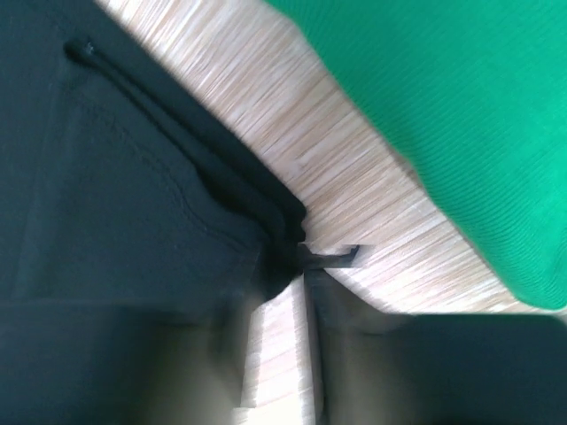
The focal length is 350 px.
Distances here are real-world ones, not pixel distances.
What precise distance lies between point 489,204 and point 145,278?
16.7 centimetres

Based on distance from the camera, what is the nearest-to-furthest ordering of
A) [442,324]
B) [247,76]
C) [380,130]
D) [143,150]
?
[442,324] → [380,130] → [247,76] → [143,150]

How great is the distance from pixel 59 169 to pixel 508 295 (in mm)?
217

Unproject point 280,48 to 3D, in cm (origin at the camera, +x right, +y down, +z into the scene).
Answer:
(-0.2, -6.0, 12.5)

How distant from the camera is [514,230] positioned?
0.332ft

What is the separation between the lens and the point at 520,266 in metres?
0.110

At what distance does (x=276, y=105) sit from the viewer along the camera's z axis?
0.134 metres

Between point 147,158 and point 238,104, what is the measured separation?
0.182 ft

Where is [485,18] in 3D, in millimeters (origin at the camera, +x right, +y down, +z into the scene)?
(43, -41, 73)

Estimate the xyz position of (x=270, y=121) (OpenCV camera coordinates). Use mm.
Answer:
(-6, -36, 137)

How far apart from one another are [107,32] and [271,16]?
72 mm

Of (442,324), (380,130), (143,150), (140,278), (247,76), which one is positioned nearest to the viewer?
(442,324)

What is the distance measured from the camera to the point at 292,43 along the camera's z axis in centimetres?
12.4

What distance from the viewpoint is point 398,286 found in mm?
151

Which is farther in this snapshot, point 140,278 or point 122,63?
point 140,278

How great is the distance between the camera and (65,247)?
0.645ft

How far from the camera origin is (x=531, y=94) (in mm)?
79

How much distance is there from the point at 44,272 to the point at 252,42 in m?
0.186

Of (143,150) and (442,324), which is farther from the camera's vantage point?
(143,150)

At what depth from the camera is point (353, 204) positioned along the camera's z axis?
142 mm

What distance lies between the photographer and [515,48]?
7.5cm

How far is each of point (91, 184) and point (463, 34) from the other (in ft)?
0.565
